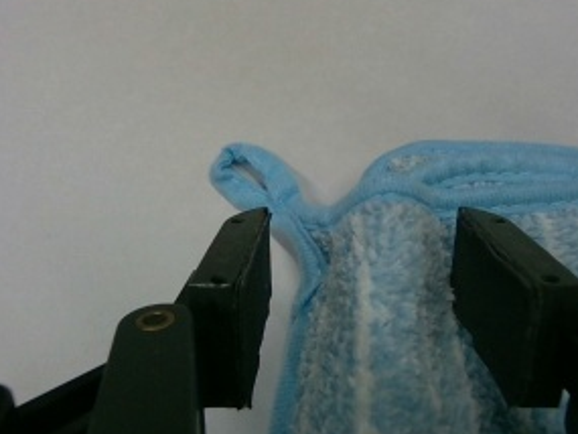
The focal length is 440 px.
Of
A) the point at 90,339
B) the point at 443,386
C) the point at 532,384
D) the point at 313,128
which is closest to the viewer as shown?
the point at 532,384

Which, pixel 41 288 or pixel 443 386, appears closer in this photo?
pixel 443 386

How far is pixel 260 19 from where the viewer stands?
0.172m

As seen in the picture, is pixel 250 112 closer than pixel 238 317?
No

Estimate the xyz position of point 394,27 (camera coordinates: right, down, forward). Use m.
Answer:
(0.040, -0.072, 0.162)

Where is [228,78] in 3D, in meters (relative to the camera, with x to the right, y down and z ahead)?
(-0.022, -0.050, 0.161)

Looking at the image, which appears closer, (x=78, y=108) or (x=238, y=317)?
(x=238, y=317)

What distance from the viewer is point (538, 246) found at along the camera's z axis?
0.248 feet

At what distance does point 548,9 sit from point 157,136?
0.151 m

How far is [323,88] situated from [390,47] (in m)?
0.030

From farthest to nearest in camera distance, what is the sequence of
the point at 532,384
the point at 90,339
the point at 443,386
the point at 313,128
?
the point at 313,128 → the point at 90,339 → the point at 443,386 → the point at 532,384

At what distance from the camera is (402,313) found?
9.4 centimetres

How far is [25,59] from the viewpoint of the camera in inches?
6.98

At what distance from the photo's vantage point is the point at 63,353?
0.414ft

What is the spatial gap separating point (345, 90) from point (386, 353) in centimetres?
9.6

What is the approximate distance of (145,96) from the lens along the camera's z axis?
0.533 feet

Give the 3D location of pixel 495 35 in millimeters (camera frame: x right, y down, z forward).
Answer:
(76, -67, 155)

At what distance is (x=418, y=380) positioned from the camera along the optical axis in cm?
8.8

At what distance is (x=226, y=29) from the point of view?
172 mm

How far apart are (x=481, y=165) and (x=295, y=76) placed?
74mm

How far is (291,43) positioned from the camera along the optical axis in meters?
0.165

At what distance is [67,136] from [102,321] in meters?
0.069

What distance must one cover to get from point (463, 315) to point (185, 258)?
0.081 m
